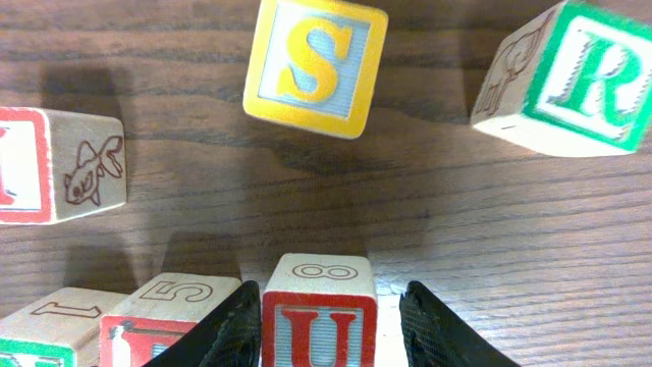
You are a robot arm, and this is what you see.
- Please report the distance between the lens and the table at (305, 204). (in cm) Just the number.
= 11.2
- what's the gap in depth from pixel (39, 220) to pixel (142, 257)
(in cm) Just the number.
= 3.1
- From the camera's point of view, is pixel (201, 275) more than 5cm away?
= Yes.
- Tell me the distance between the camera and pixel (84, 328). (in cm) Just the number.
= 9.6
